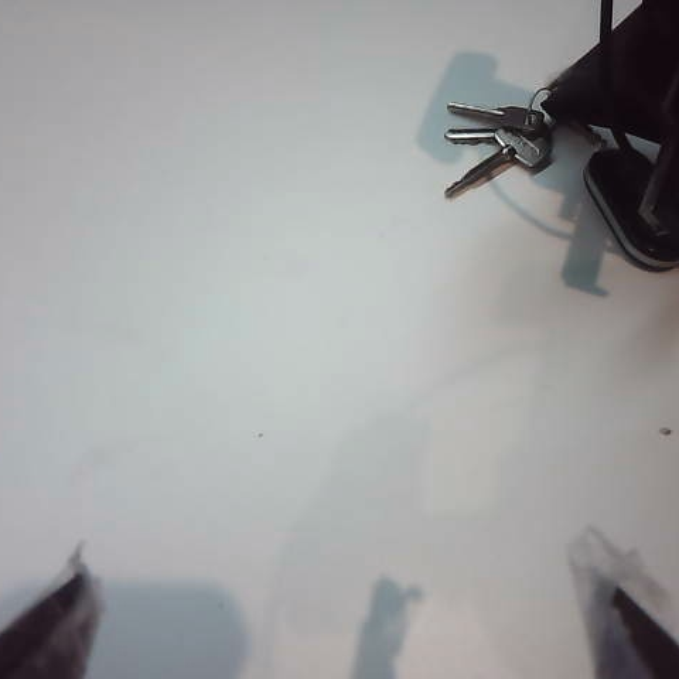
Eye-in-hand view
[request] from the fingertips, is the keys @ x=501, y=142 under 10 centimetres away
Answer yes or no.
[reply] no
